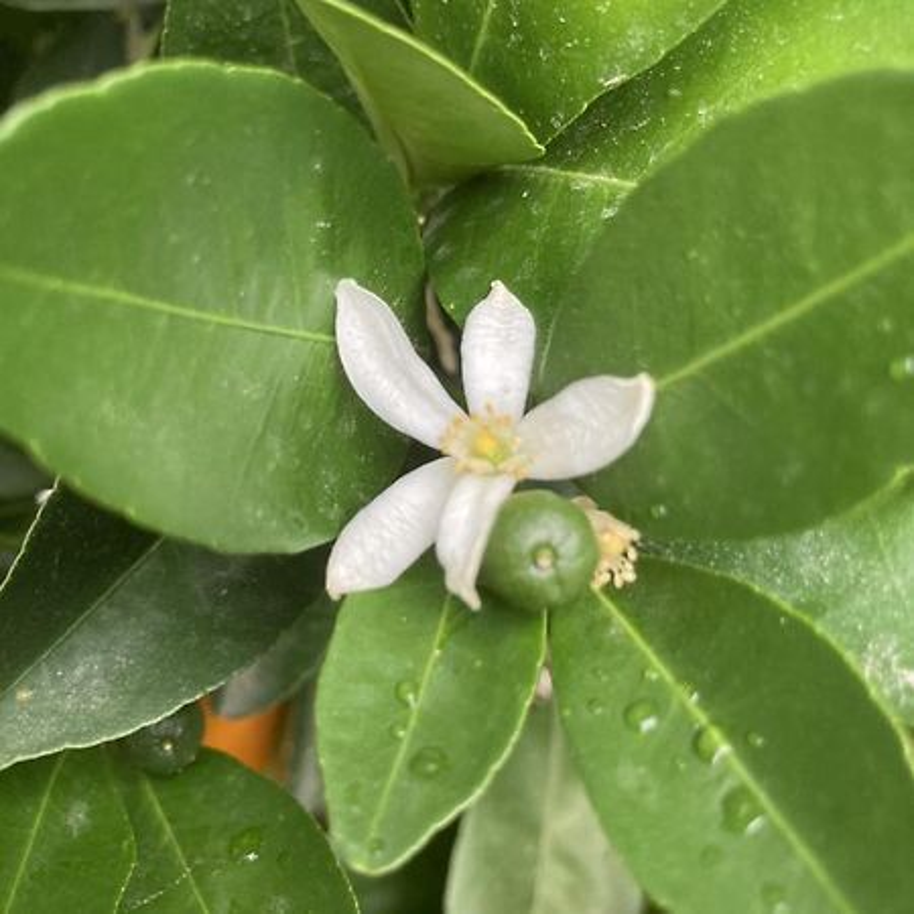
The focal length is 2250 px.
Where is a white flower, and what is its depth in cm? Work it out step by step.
Pixel: (466, 439)
Endpoints: (328, 565), (644, 374)
Apparent size = sqrt((644 - 328)^2 + (565 - 374)^2) = 369 px
Actual size ≈ 3.2 cm
Depth = focal length * actual size / apparent size = 2250 * 3.2 / 369 = 19.5 cm
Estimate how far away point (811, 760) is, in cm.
18.9
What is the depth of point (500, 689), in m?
0.193
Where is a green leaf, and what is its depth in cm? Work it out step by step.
Pixel: (419, 711)
Endpoints: (354, 866), (460, 606)
Apparent size = sqrt((460 - 354)^2 + (866 - 606)^2) = 281 px
Actual size ≈ 2.4 cm
Depth = focal length * actual size / apparent size = 2250 * 2.4 / 281 = 19.2 cm
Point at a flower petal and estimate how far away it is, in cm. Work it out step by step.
Pixel: (388, 368)
Endpoints: (338, 285), (439, 443)
Apparent size = sqrt((439 - 338)^2 + (443 - 285)^2) = 188 px
Actual size ≈ 1.6 cm
Depth = focal length * actual size / apparent size = 2250 * 1.6 / 188 = 19.1 cm
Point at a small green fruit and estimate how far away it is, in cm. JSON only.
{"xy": [539, 551], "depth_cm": 18.8}
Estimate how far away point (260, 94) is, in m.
0.183
